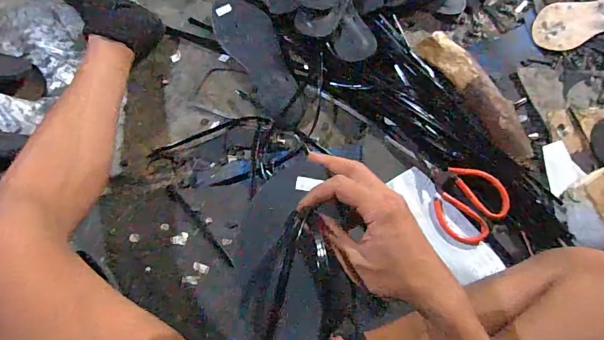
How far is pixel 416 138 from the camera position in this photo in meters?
0.62

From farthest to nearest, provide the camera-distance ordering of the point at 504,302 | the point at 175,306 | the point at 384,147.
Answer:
the point at 384,147
the point at 175,306
the point at 504,302

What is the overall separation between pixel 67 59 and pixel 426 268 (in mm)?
651

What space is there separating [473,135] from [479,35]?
222 millimetres

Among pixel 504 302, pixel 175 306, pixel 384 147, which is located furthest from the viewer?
pixel 384 147

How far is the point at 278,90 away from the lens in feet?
2.12

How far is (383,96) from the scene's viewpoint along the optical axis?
2.102 feet

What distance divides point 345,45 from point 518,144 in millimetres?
314

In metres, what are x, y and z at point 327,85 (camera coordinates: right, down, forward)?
(0.043, -0.139, 0.645)

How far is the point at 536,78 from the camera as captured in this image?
2.216ft

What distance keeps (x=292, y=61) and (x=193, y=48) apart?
0.547ft

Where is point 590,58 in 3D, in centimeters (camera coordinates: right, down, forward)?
(52.6, -20.3, 67.9)

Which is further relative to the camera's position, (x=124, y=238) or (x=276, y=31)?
(x=276, y=31)

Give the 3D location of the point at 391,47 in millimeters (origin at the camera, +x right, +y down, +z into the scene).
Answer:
(149, -203, 641)

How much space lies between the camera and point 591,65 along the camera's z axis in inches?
26.75

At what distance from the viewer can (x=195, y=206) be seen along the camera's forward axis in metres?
0.61

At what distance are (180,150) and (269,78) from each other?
0.18 metres

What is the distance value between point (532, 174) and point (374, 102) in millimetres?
274

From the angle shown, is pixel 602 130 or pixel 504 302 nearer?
pixel 504 302

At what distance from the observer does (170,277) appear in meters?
0.58

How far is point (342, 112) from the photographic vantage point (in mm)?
648

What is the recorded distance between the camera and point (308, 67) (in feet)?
2.10

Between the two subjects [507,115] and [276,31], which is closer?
[507,115]
